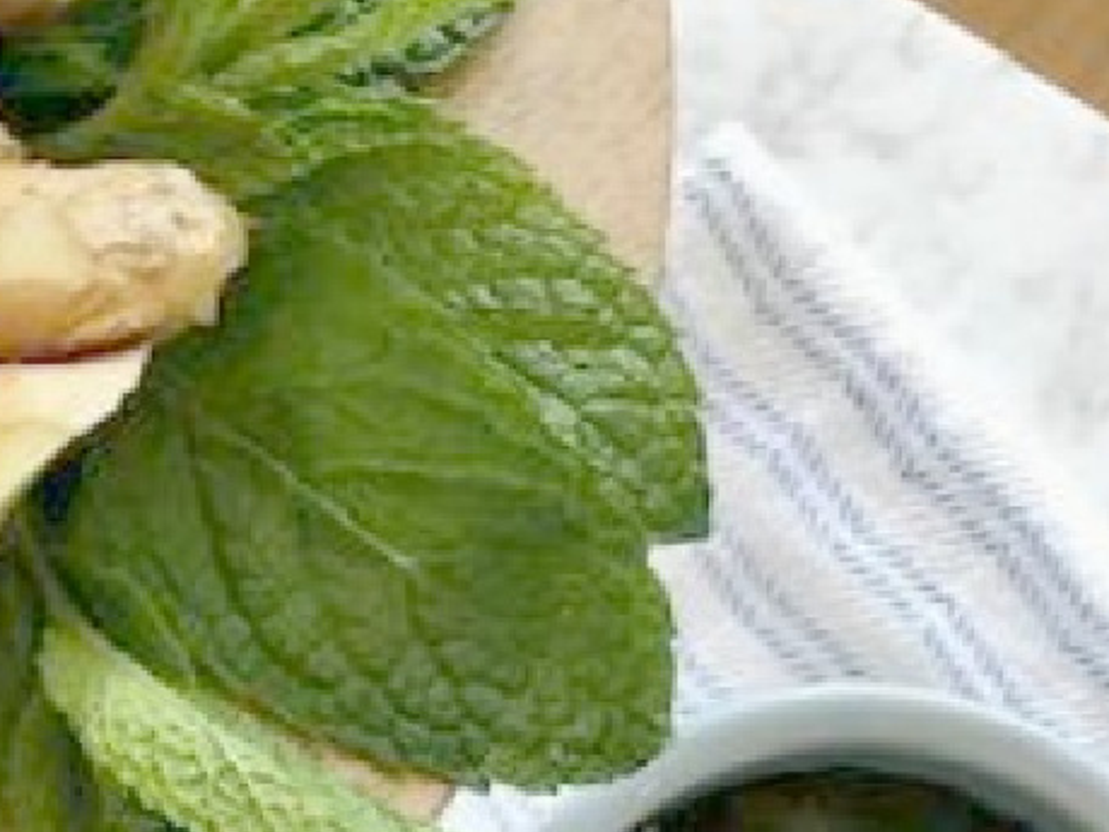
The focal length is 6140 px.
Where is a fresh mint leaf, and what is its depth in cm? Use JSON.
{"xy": [408, 478], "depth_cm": 61.1}
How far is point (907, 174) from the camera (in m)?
0.784
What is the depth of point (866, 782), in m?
0.690
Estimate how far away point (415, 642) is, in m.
0.612
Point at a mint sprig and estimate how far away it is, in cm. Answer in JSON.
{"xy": [169, 548], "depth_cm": 61.6}
